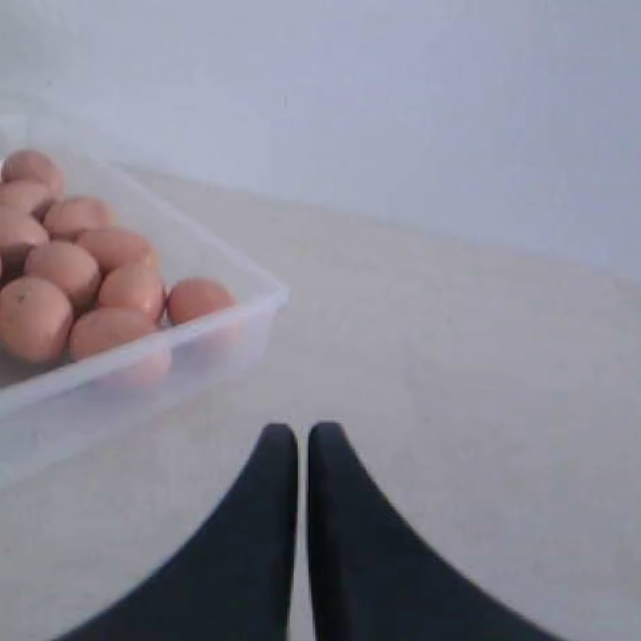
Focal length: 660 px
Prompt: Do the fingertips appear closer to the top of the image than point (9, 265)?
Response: No.

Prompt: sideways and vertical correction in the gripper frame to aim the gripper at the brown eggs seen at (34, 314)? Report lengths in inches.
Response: The in-plane displacement from the gripper axis to the brown eggs seen at (34, 314) amounts to 5.9 in left and 2.7 in down.

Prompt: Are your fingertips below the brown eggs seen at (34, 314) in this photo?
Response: Yes.

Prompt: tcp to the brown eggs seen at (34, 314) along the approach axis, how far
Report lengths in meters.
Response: To be level with the brown eggs seen at (34, 314), the gripper must still advance 0.242 m.

